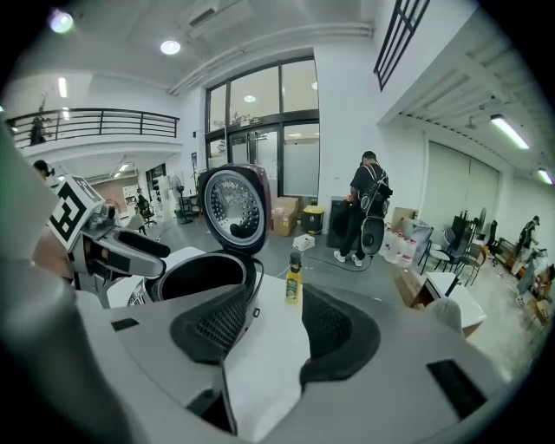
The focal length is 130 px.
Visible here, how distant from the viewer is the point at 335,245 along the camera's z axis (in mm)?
2180

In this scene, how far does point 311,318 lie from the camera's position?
88 mm

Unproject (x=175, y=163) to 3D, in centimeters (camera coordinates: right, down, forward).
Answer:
(-363.8, -204.1, 389.7)

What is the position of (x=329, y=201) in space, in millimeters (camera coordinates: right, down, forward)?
(1167, -380, 2675)

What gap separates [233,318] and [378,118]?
11.047ft

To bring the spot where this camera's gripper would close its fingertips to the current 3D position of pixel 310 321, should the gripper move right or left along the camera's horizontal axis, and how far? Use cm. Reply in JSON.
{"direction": "right", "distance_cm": 3.6}

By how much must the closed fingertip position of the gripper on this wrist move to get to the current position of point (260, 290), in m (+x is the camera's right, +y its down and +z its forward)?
(-0.053, 0.235, 0.387)

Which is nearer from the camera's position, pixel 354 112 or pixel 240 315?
pixel 240 315

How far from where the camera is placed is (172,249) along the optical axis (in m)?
2.11

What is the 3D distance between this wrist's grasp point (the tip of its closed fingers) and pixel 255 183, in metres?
0.24

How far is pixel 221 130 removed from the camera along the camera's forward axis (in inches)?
129.88

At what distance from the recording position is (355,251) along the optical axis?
2003mm

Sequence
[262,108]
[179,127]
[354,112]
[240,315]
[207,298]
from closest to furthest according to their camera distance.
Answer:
[207,298], [240,315], [354,112], [262,108], [179,127]

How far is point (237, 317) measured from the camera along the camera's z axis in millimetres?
86

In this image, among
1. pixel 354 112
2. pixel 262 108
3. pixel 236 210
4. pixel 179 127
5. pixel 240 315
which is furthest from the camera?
pixel 179 127

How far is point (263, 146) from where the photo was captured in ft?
10.24

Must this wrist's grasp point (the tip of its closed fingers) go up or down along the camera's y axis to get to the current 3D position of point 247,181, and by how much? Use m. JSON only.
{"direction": "up", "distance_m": 0.145}

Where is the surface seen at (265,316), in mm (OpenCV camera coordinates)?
(-32, 324, 381)

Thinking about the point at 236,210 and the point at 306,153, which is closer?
the point at 236,210

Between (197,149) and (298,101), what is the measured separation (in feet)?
10.37

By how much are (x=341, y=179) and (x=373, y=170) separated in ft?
4.26

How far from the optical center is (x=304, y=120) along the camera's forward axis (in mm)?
2550

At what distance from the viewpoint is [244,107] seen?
293.6 centimetres

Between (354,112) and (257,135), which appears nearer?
(354,112)

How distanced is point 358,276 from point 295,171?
8.318 ft

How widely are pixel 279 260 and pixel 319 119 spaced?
9.461 feet

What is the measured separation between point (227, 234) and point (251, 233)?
0.10 m
